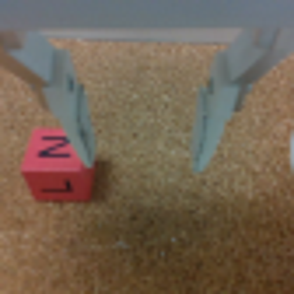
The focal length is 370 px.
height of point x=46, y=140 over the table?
34 mm.
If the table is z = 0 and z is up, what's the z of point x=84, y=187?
16 mm.
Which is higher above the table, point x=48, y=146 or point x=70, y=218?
Point x=48, y=146.
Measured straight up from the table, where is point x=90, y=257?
0 mm.
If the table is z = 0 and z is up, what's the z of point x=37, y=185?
20 mm.
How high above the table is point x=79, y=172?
32 mm.
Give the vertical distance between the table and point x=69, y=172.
33 mm.
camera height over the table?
207 mm.
